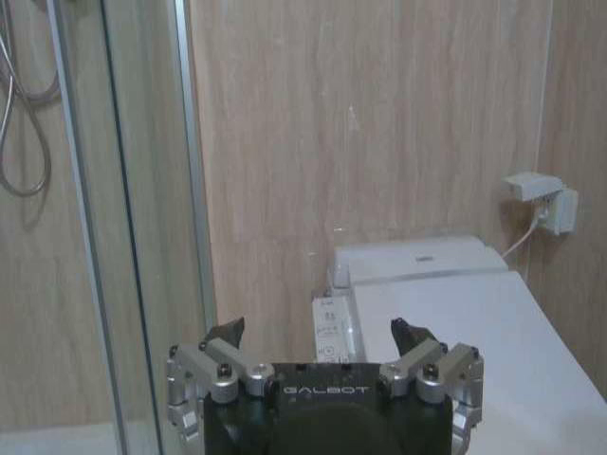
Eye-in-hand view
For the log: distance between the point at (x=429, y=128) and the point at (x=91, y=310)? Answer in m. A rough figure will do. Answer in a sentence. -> The segment joining the point at (x=429, y=128) and the point at (x=91, y=310) has a length of 1.15 meters.
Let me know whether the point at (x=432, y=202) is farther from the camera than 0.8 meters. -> yep
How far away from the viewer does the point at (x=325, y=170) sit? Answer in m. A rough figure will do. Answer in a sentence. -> The distance from the camera to the point at (x=325, y=170) comes out to 0.95 meters.
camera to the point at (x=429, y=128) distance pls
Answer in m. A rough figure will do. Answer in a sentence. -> Along the camera's viewing axis, the point at (x=429, y=128) is 0.97 meters out.
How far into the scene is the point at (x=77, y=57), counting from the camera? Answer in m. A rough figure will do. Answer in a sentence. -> The camera is separated from the point at (x=77, y=57) by 0.44 meters.
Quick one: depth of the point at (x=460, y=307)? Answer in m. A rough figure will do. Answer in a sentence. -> The distance between the lens and the point at (x=460, y=307) is 0.64 meters.
